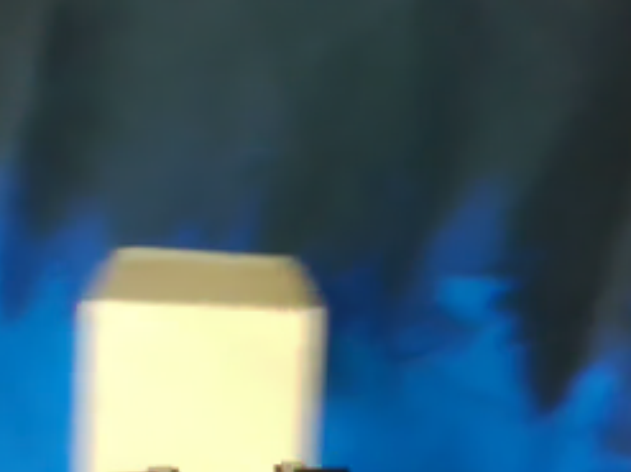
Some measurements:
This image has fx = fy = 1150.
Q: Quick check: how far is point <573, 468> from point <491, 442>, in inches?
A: Approximately 1.2 in.
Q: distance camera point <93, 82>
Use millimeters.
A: Close to 399 mm.
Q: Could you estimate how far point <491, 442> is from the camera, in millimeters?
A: 428 mm from the camera.
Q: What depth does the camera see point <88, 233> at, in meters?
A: 0.407 m.
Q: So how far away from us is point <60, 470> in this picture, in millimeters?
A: 419 mm, roughly.
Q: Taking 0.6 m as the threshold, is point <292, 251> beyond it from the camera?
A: nope
